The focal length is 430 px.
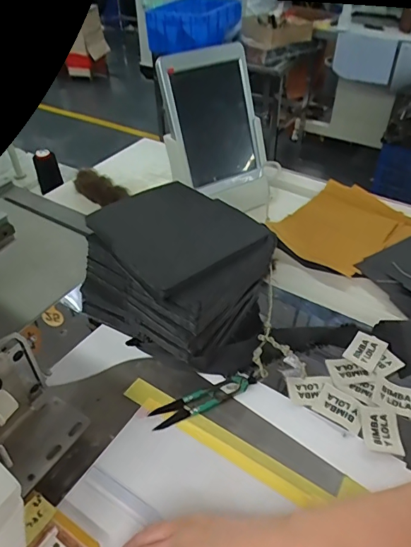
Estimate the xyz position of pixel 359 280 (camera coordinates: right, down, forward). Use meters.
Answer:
(0.212, 0.009, 0.591)

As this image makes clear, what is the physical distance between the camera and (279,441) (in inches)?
16.07

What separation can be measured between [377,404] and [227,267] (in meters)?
0.205

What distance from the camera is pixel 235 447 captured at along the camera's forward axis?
40.4 cm

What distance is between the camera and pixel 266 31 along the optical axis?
1817 mm

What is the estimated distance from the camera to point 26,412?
1.297 ft

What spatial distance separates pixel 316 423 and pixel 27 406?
0.274 metres

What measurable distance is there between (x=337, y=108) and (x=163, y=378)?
2440 mm

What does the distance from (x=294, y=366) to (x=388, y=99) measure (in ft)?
6.602

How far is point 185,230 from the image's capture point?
45.7 cm

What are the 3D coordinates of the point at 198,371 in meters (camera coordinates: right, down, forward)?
(-0.007, 0.107, 0.469)

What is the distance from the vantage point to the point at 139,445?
16.06 inches

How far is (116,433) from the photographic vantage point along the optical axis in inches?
16.40

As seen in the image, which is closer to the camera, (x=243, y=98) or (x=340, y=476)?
(x=340, y=476)

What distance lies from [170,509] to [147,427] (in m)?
0.078

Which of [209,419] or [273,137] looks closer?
[209,419]

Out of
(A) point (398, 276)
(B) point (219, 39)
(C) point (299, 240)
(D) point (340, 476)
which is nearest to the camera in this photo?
(D) point (340, 476)

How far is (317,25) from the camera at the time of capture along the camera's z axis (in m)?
1.816

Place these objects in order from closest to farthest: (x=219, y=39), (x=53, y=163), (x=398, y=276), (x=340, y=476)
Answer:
1. (x=340, y=476)
2. (x=398, y=276)
3. (x=53, y=163)
4. (x=219, y=39)

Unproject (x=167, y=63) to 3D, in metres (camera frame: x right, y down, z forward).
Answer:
(-0.051, -0.282, 0.576)

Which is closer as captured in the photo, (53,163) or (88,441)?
(88,441)

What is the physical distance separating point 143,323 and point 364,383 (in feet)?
0.799

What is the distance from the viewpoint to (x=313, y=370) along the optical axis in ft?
1.531
